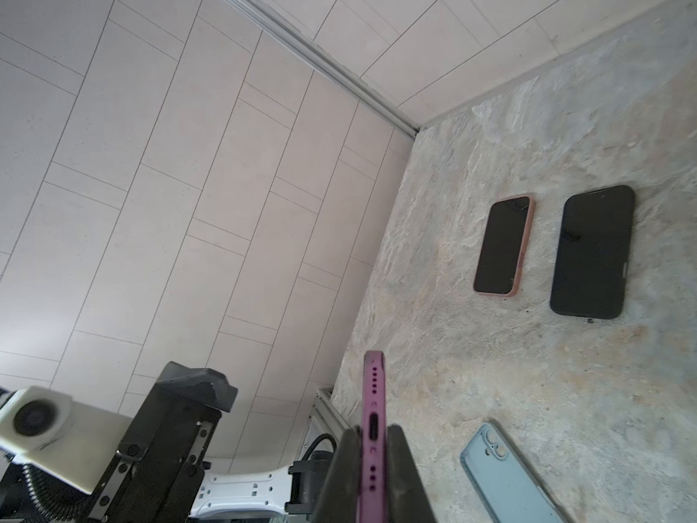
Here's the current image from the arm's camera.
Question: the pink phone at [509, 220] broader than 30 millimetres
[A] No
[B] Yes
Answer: B

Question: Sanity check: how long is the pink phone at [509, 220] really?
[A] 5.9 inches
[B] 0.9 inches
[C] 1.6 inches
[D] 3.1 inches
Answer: A

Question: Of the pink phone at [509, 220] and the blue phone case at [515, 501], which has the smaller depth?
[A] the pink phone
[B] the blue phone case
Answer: B

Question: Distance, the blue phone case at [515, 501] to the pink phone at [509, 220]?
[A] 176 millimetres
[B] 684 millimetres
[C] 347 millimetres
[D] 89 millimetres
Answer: C

